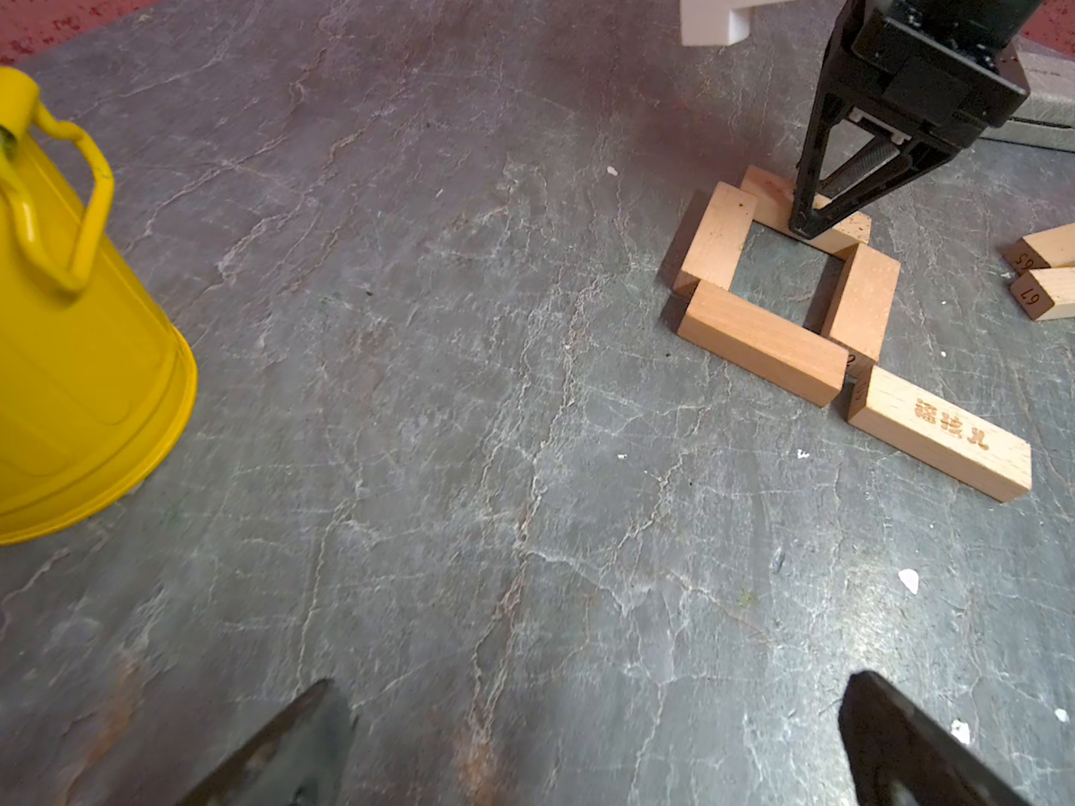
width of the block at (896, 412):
0.028 meters
